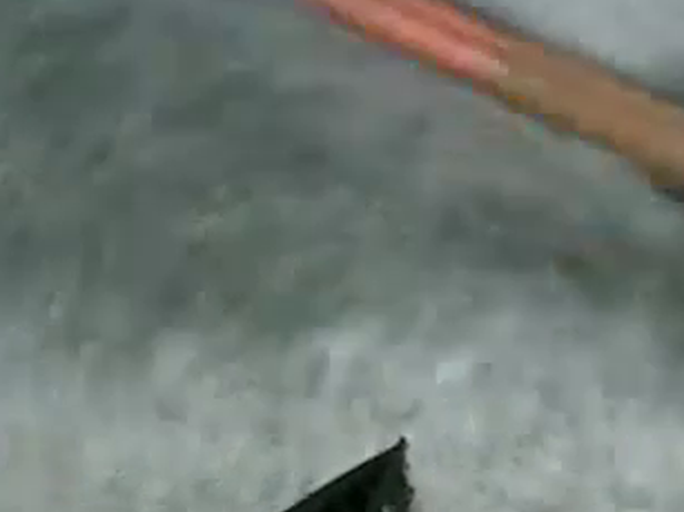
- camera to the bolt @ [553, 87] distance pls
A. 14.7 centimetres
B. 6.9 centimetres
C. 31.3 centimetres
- A
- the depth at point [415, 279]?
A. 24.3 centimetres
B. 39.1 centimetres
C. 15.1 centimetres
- C
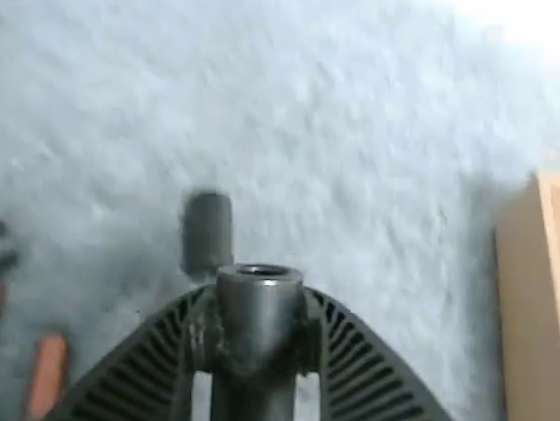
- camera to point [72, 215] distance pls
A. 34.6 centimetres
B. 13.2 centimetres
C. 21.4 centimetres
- C
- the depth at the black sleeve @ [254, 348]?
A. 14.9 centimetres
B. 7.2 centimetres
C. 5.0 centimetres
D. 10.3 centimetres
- D
